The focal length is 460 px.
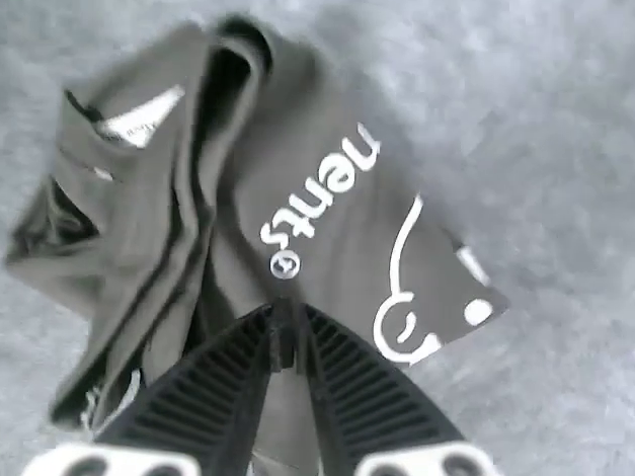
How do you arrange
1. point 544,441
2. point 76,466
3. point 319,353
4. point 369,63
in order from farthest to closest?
point 544,441
point 369,63
point 319,353
point 76,466

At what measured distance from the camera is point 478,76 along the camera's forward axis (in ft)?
0.571

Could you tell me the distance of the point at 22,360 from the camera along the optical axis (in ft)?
0.711

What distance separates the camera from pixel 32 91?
0.575ft

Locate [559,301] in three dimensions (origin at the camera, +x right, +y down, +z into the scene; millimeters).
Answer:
(110, 29, 206)

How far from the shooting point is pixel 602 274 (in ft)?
0.663

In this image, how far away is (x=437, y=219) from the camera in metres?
0.193

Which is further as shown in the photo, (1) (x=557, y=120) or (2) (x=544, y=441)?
(2) (x=544, y=441)

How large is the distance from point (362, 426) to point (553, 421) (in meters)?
0.189

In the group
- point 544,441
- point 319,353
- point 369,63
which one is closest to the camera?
point 319,353

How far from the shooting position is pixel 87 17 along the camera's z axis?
0.547 ft

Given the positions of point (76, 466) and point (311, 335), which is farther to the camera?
point (311, 335)

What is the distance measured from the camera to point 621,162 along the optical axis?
186 millimetres

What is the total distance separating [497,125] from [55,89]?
171 millimetres

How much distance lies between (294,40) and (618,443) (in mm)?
253

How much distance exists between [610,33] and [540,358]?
0.142 metres

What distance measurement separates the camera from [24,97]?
0.176 m

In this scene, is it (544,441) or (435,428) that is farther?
(544,441)

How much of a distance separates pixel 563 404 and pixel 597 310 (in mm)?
53

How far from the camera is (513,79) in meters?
0.175

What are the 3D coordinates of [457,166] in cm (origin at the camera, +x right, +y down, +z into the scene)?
(5.7, -2.9, 18.6)

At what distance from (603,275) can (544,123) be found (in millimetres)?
76

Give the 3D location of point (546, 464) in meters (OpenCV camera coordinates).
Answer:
(0.121, 0.119, 0.240)
